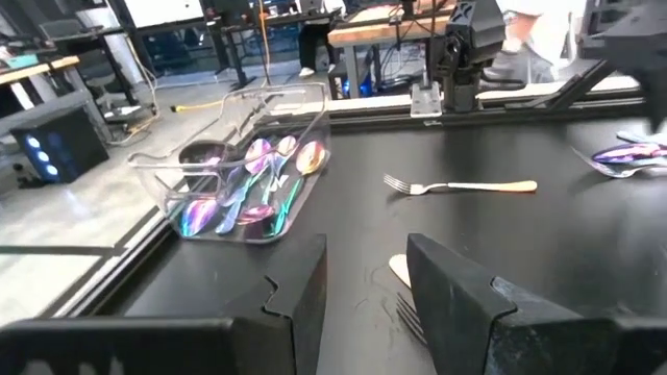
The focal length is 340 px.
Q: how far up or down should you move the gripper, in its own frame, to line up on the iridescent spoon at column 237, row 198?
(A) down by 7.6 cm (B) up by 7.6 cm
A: A
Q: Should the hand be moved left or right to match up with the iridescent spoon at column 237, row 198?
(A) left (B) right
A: A
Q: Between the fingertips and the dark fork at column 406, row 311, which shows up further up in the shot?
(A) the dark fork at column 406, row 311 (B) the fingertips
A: B
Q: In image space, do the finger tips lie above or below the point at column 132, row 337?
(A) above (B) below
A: A
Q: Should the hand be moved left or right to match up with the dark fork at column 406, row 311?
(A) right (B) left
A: A
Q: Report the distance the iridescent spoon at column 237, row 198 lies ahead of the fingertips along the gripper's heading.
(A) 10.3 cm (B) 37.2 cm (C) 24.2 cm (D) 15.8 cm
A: C
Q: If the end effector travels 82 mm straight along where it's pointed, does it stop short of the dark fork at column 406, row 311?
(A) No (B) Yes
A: B
